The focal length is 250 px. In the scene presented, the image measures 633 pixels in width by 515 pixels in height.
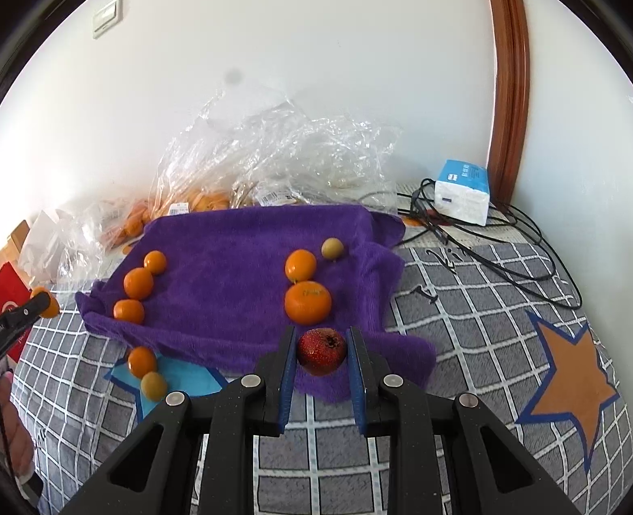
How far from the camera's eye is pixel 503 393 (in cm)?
14.0

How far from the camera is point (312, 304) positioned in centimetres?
20.9

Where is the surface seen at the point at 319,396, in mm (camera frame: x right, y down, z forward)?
(2, 105, 169)

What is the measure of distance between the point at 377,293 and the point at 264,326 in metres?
0.108

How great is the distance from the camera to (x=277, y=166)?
38.4 centimetres

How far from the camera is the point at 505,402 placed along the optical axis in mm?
133

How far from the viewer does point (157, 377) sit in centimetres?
17.0

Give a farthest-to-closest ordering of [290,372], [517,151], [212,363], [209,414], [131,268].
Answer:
[517,151], [131,268], [212,363], [290,372], [209,414]

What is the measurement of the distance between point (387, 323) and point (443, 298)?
0.224 ft

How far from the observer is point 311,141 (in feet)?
1.171

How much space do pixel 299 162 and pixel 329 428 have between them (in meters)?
0.360

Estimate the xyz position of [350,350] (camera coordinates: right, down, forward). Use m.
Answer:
(0.014, 0.037, 0.095)

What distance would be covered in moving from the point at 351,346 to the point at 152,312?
9.99 inches

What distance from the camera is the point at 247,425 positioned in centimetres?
5.6

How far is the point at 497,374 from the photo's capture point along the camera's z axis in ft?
0.508

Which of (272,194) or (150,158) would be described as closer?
(272,194)

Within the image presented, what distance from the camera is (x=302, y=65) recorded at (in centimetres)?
33.7

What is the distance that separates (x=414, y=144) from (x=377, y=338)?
1.340ft

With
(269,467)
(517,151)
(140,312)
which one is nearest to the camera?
(269,467)

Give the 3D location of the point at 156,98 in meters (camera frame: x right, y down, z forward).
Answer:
(-0.314, -0.316, 0.340)

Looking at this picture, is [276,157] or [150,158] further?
[150,158]

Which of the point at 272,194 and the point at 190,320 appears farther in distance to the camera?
the point at 272,194

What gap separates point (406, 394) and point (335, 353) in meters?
0.041
